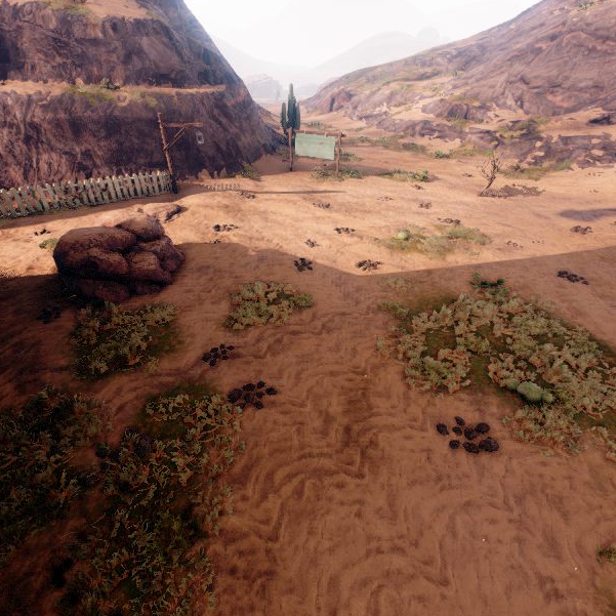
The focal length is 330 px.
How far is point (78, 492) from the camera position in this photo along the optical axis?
4.18 m

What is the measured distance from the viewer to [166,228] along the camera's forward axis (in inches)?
458

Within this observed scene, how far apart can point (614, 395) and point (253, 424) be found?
6.53 meters

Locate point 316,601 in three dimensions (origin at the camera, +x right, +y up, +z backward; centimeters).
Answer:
(8, -309, -345)

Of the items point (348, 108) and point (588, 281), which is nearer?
point (588, 281)

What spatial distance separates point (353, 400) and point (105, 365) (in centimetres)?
460

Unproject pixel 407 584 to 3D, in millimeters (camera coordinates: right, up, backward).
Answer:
(1105, -3086, -3676)

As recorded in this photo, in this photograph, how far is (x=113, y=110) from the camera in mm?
14675

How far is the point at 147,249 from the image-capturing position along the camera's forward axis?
8.41m

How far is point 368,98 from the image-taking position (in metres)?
41.8

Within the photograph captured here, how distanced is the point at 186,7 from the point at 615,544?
47.2 metres

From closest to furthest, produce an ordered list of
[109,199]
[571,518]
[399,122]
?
[571,518] → [109,199] → [399,122]

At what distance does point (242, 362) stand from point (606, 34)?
3734cm

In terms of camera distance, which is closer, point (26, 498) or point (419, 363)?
point (26, 498)

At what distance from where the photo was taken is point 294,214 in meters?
13.2

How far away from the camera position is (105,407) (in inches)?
208

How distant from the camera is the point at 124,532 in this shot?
3.86m

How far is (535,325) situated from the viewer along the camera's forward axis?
768 cm

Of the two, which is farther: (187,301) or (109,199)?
(109,199)

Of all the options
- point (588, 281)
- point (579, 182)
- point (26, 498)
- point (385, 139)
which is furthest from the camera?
point (385, 139)

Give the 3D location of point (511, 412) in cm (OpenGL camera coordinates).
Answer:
(351, -180, -574)

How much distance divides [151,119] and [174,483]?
16891mm

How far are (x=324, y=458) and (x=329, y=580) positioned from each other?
1.41 meters
